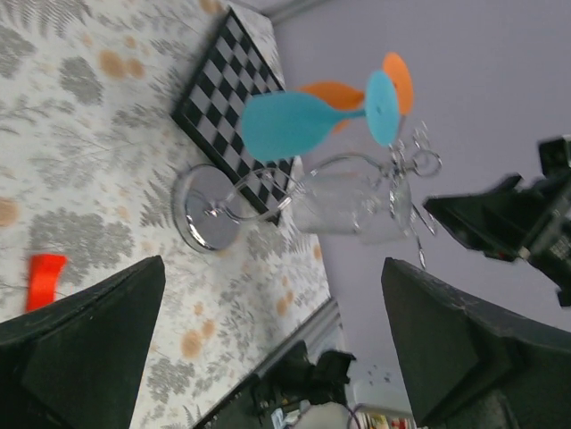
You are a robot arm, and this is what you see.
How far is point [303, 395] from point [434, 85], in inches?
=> Roughly 26.7 in
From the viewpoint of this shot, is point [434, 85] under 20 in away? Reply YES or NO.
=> NO
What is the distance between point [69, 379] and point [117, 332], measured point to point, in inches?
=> Roughly 1.0 in
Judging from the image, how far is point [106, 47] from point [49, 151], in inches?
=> Roughly 7.0 in
